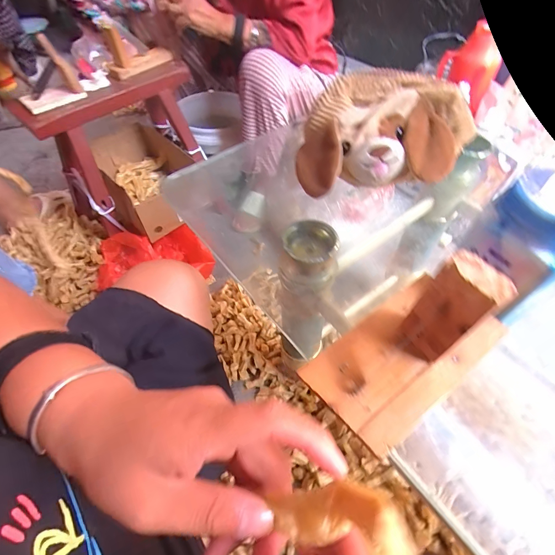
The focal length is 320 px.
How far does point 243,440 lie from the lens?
15.5cm

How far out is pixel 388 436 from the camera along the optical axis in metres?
0.237

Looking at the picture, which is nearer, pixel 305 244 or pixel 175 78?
pixel 305 244

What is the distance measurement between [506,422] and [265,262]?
2.330 ft

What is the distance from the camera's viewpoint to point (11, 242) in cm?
86.6

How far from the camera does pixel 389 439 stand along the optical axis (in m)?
0.235

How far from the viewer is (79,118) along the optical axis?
0.683 metres

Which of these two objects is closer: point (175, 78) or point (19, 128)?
point (175, 78)

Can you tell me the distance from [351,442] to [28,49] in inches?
74.87

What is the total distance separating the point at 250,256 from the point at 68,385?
827 mm

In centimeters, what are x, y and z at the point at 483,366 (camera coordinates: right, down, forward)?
(45.1, 19.4, 70.1)

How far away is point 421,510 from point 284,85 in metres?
0.948

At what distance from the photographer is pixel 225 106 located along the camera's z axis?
1.086m

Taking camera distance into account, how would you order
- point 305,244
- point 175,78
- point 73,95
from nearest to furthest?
1. point 305,244
2. point 73,95
3. point 175,78

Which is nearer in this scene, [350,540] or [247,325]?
[350,540]

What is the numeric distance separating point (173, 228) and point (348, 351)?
2.203 ft

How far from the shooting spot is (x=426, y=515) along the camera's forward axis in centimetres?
54.6

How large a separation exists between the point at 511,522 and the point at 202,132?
1085mm

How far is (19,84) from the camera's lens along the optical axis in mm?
1264

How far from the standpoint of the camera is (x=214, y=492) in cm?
15.9

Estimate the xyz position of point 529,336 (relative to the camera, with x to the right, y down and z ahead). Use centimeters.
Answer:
(56.7, 13.3, 71.8)

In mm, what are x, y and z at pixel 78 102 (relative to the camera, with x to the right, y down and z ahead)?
(-410, -360, 656)

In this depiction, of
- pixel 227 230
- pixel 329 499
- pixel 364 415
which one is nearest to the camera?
pixel 329 499
